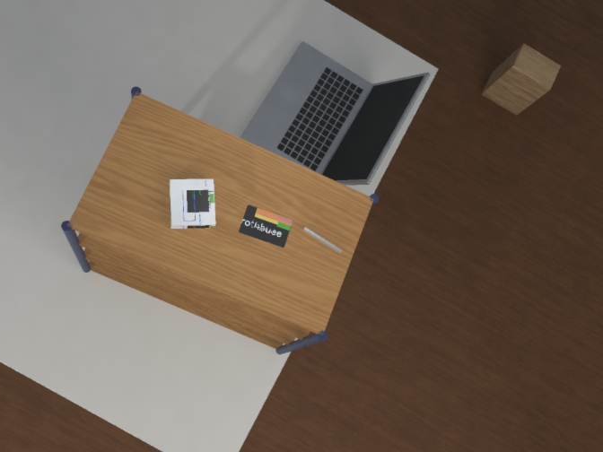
which farther the box at (x=192, y=204) vs the laptop at (x=332, y=117) - the laptop
the box at (x=192, y=204) distance from the laptop at (x=332, y=117) - 0.67 m
the card at (x=266, y=226) distance from viewpoint - 1.24 m
estimated depth of the point at (x=322, y=143) - 1.74 m
the point at (x=152, y=246) observed depth - 1.19 m
farther object (the point at (x=127, y=204) | the point at (x=413, y=126)) - the point at (x=413, y=126)
the point at (x=21, y=390) distance from lens - 2.09 m
distance from the point at (x=413, y=126) to the card at (x=266, y=226) - 1.47 m
